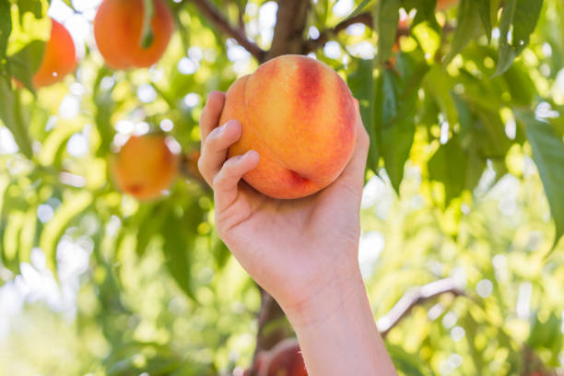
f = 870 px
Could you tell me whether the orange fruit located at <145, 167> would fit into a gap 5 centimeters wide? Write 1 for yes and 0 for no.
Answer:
0
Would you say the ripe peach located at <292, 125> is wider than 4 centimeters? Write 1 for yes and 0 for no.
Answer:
1
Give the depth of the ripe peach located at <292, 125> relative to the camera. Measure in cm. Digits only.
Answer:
52
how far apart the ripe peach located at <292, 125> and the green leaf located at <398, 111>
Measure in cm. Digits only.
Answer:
11
